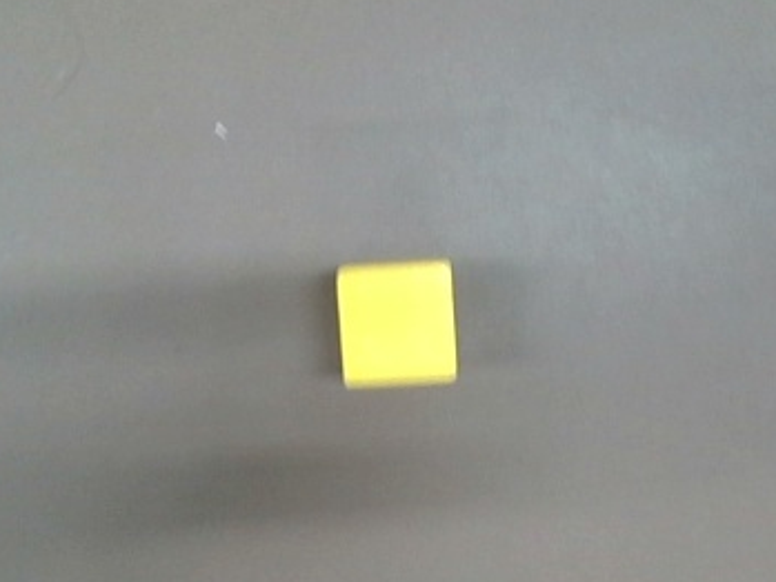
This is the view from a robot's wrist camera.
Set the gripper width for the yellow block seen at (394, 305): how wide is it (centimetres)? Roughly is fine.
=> 5 centimetres.
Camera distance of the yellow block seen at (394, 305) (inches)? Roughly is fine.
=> 15 inches.
